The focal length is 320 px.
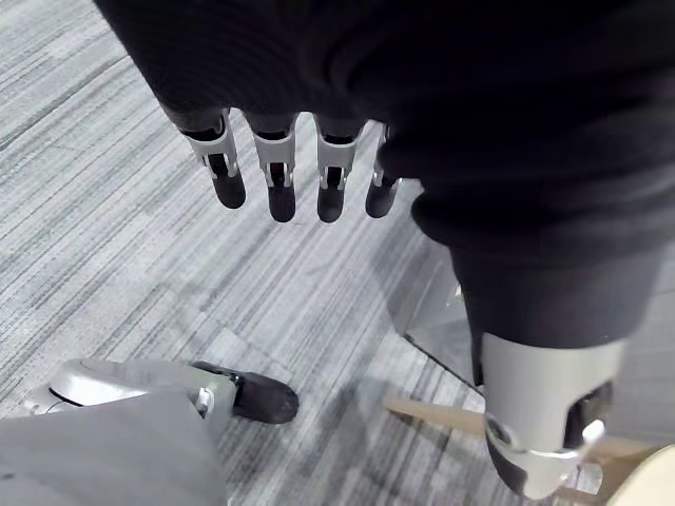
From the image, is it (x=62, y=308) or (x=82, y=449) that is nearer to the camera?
(x=82, y=449)

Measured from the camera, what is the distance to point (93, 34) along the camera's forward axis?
0.659 m

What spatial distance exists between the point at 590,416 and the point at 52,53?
0.950 m

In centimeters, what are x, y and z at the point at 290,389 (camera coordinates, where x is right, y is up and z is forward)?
(-9.1, -21.1, 52.8)

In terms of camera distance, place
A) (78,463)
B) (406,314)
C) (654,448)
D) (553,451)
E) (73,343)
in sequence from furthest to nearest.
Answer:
(406,314)
(73,343)
(654,448)
(78,463)
(553,451)

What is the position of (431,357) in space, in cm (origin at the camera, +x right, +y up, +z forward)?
(17.1, -18.9, 63.0)

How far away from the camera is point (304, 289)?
604mm

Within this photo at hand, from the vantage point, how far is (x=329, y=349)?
1.902 feet

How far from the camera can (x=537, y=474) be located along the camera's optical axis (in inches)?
2.50

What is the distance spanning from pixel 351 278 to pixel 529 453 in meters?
0.574

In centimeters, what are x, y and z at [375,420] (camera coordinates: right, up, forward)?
(5.4, -27.9, 56.3)

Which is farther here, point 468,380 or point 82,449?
point 468,380

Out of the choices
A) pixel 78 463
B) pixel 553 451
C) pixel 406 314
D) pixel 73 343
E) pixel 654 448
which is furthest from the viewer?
pixel 406 314

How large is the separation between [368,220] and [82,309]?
52.7 centimetres

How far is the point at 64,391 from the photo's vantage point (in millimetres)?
243

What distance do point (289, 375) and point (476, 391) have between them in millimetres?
371

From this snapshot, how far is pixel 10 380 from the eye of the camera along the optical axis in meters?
0.453

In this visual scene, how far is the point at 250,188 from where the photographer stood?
647 mm

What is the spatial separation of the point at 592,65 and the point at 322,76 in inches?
1.65

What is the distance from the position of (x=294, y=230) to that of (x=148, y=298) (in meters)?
0.280

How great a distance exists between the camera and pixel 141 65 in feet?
0.220

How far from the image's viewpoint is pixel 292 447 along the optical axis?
51.6cm

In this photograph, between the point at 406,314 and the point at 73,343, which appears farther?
the point at 406,314
